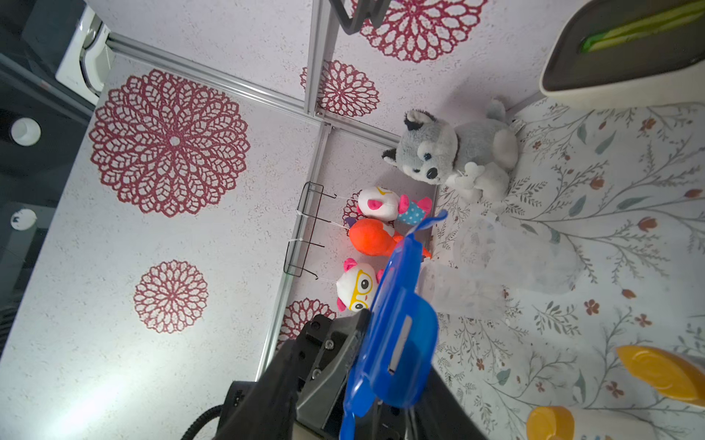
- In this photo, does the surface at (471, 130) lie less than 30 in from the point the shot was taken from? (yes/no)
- Yes
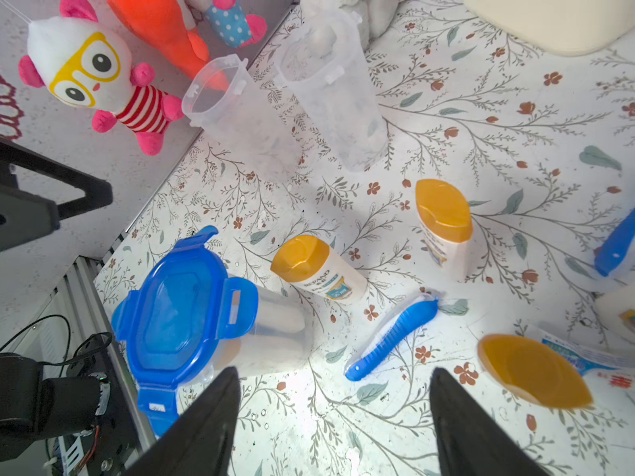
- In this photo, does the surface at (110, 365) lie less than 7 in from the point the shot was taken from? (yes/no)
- No
